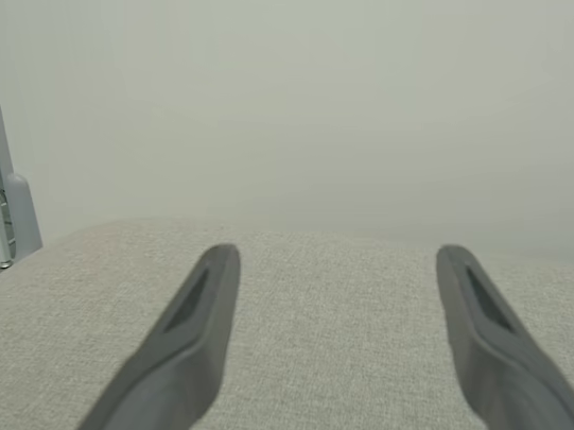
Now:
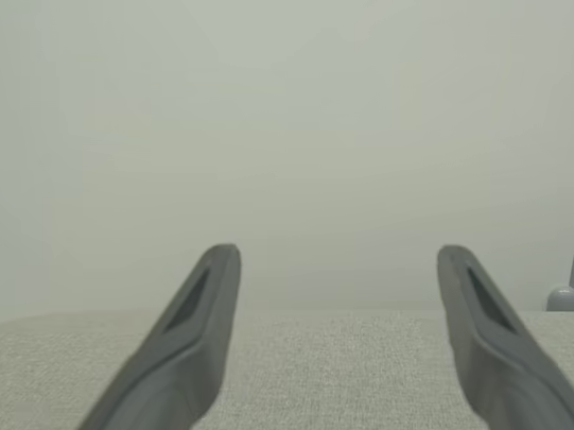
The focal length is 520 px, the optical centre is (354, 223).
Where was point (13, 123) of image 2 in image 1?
[119, 44]
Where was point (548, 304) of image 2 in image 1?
out of view
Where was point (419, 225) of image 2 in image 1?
[491, 180]
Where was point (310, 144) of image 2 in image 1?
[395, 90]
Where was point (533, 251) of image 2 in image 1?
out of view
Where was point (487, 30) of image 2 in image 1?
out of view
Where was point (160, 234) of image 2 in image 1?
[243, 163]
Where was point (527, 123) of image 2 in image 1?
out of view
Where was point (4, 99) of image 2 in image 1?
[113, 20]
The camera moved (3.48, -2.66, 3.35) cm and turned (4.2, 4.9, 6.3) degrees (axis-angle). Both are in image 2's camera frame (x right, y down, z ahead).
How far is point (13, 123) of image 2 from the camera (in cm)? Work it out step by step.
In image 1: (119, 44)
Lens distortion: too large to triangulate
Estimated depth ~ 68.4 cm
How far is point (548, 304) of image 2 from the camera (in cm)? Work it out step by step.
In image 1: out of view, so can't triangulate
Estimated depth ~ 72.9 cm
